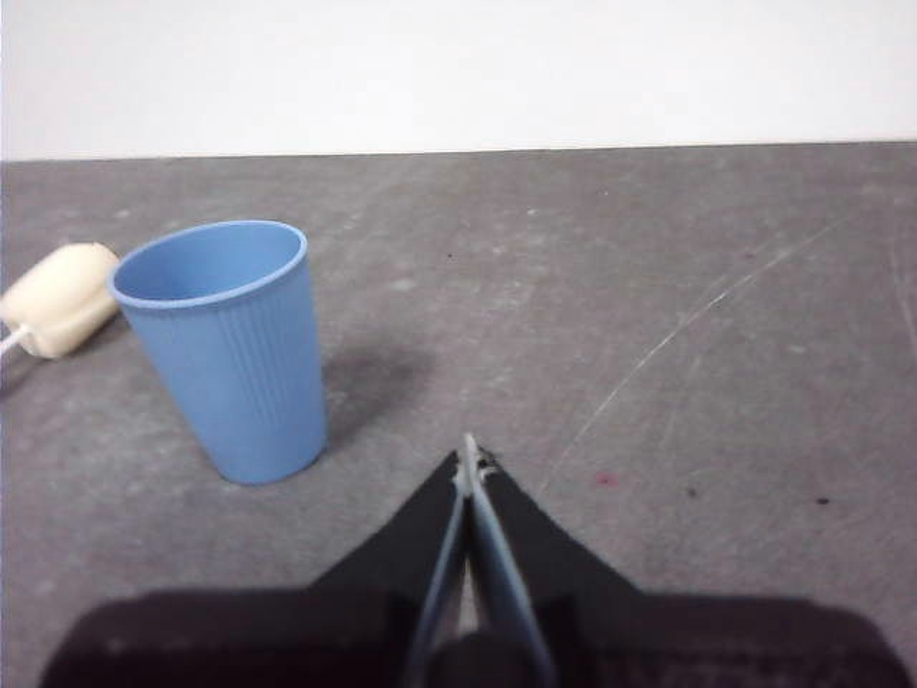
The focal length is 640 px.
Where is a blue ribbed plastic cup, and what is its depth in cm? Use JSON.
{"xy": [215, 297], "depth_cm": 25.0}
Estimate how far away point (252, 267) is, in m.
0.320
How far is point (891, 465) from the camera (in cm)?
29.1
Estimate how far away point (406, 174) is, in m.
0.701
